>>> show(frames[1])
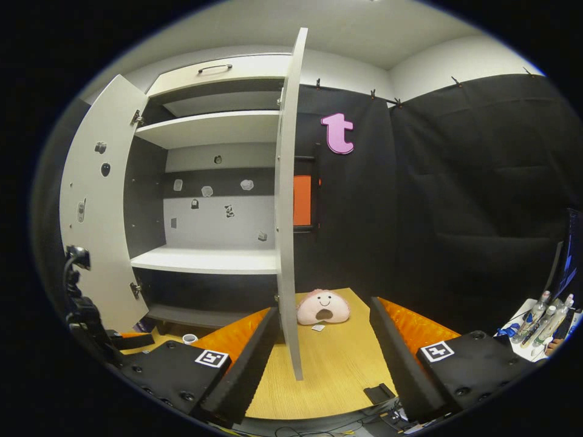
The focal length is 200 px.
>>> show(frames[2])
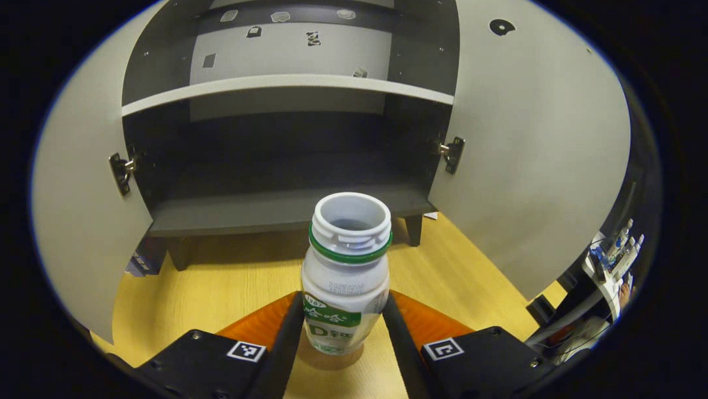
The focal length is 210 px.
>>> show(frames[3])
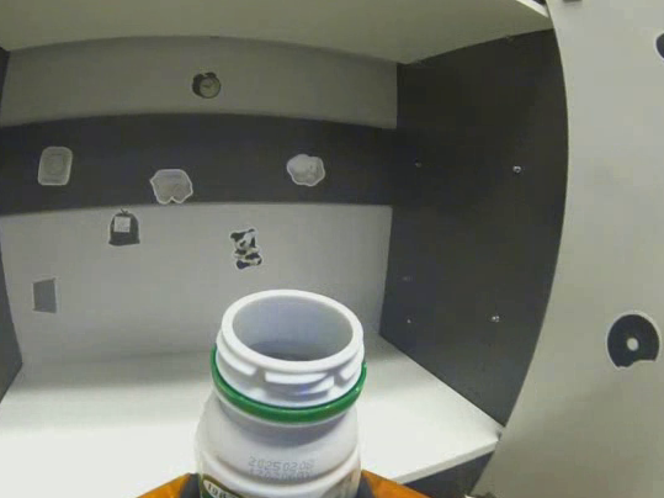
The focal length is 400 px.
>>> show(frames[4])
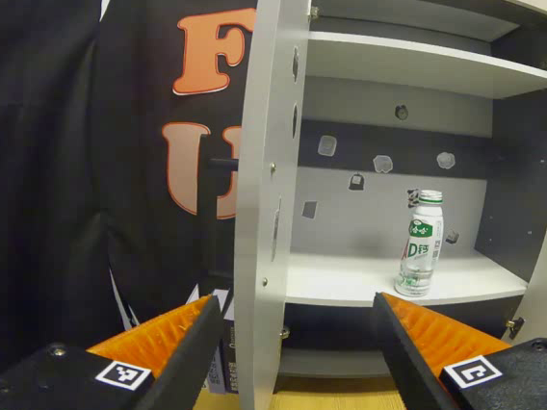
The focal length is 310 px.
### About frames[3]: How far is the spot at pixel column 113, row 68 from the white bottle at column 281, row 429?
roughly 468 mm

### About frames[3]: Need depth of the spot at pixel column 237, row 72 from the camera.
roughly 428 mm

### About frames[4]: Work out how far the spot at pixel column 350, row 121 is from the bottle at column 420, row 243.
roughly 376 mm

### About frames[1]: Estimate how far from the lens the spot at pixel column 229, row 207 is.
roughly 753 mm

